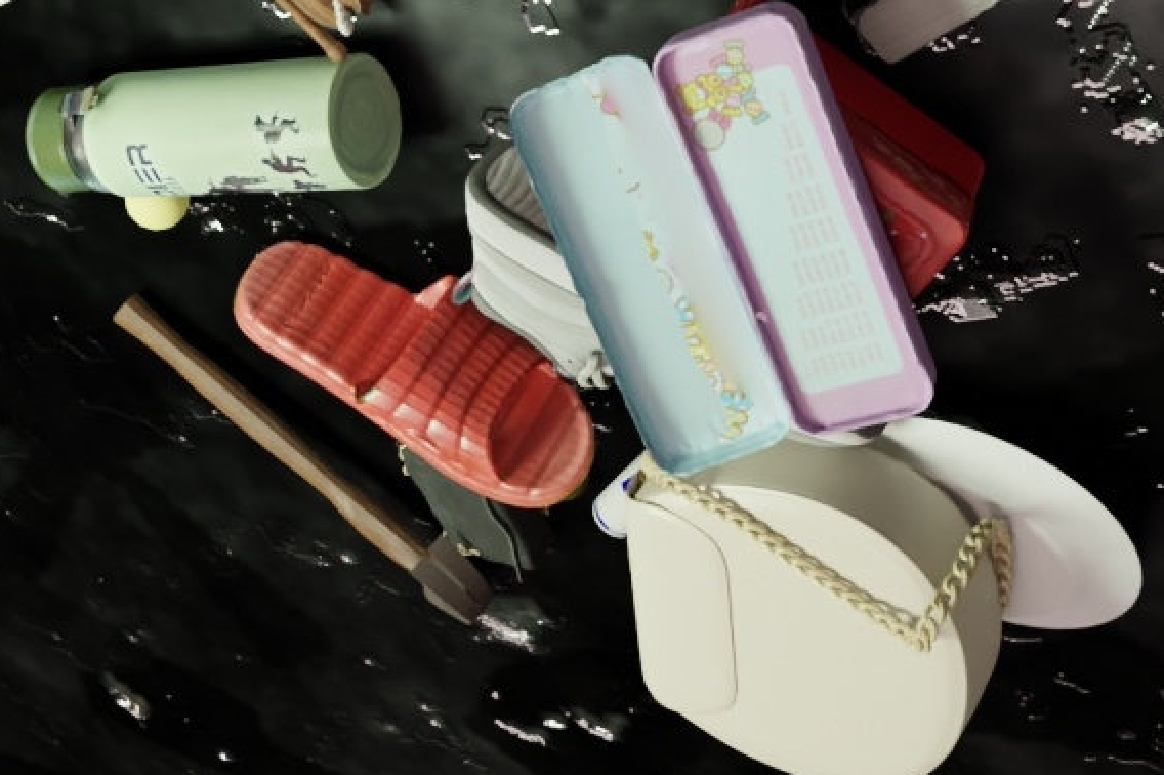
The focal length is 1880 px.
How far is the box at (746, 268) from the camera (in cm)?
90.0
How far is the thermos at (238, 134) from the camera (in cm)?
110.2
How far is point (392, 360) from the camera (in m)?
1.103
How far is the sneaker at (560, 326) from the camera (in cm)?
105.1
